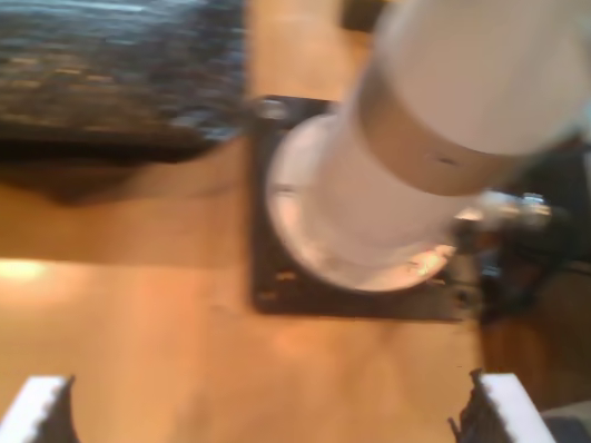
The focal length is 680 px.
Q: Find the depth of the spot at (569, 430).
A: Looks like 118mm.
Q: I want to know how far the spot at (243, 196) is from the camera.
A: I'd estimate 421mm.
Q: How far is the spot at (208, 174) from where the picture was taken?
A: That's 422mm.
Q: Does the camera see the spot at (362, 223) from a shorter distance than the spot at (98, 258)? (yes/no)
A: Yes
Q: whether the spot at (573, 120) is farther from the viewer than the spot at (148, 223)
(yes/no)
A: No
